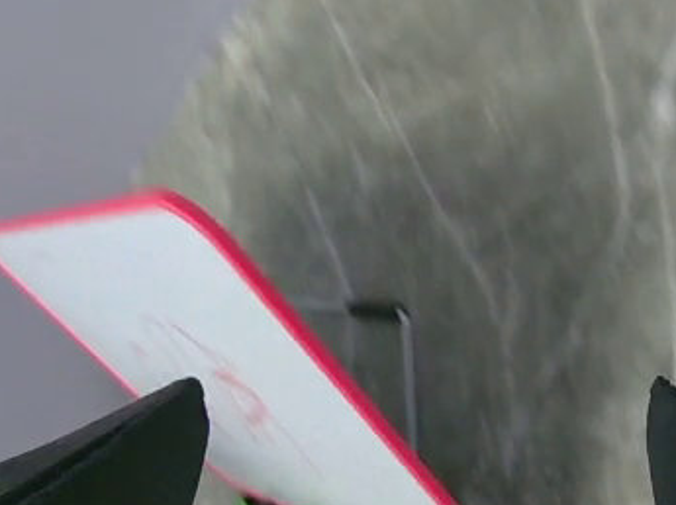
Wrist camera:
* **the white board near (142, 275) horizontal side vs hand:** Left
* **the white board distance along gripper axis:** 6.0 inches
